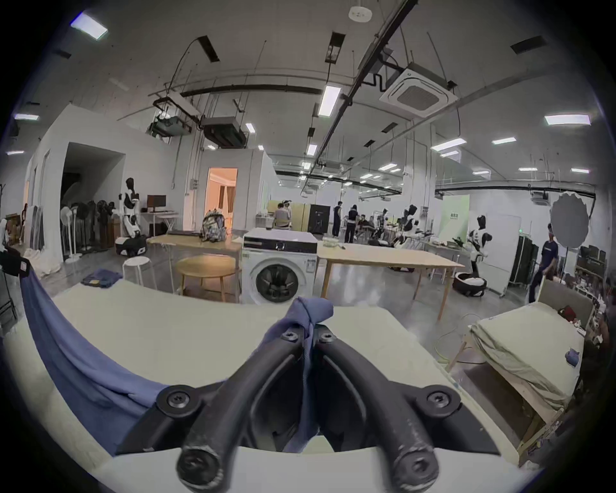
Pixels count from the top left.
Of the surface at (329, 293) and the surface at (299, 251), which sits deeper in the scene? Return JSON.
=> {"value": "surface at (329, 293)"}
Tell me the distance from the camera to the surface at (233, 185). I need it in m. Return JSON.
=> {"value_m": 6.14}
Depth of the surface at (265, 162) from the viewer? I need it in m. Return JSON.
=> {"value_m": 6.35}
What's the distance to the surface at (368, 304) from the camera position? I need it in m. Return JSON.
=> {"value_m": 2.35}
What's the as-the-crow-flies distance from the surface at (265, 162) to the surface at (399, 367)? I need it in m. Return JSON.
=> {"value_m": 7.13}
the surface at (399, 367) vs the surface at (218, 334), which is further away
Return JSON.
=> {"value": "surface at (218, 334)"}
